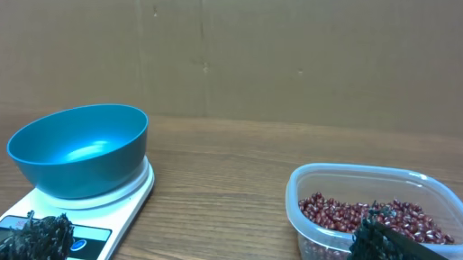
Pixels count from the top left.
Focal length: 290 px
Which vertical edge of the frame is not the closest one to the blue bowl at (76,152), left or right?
right
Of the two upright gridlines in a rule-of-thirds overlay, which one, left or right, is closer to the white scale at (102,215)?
left
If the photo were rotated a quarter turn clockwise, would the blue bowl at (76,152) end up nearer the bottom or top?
top
